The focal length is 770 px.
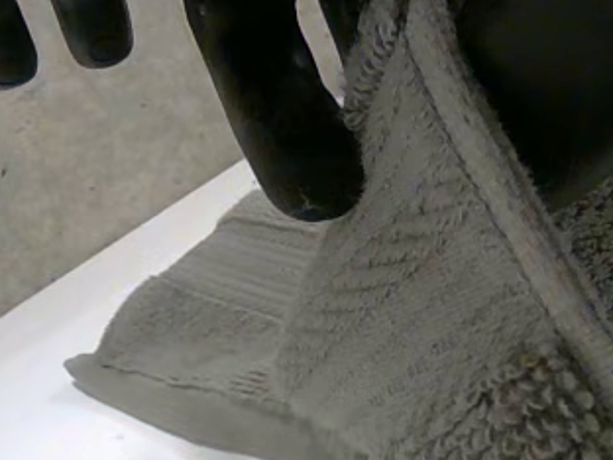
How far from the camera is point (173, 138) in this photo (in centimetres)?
70.9

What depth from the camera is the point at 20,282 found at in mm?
668

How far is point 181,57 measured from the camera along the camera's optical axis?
2.306 feet

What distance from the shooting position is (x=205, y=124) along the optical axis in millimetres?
719

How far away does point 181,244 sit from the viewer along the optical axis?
61.9 cm

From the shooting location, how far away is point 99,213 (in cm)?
69.0

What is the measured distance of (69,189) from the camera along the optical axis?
0.678 meters

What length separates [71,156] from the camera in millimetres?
674

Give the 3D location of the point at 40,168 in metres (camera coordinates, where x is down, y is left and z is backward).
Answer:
(-0.052, 0.226, -0.666)

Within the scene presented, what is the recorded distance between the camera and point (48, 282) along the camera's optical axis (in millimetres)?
675
